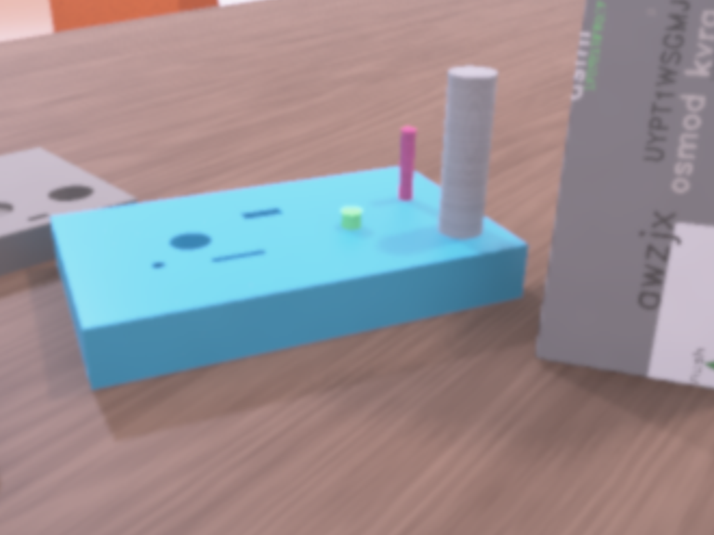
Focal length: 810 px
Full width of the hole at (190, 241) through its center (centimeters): 2
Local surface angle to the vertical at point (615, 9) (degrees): 11
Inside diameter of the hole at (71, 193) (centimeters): 2
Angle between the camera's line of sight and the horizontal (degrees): 26
